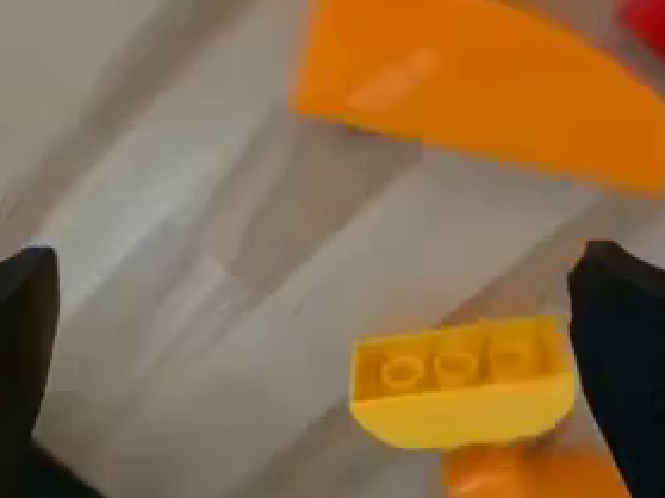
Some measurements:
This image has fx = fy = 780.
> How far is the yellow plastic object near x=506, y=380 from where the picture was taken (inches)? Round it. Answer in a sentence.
The camera sees the yellow plastic object near x=506, y=380 at a depth of 9in.
